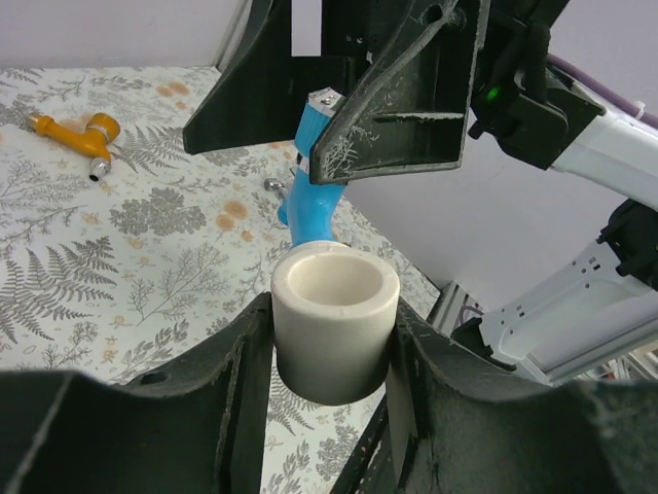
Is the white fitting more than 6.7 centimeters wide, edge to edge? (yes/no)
no
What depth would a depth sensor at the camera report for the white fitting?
11.1 centimeters
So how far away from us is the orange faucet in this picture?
55.0 centimeters
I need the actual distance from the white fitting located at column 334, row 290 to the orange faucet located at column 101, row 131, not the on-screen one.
57.1 centimeters
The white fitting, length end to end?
4.4 centimeters
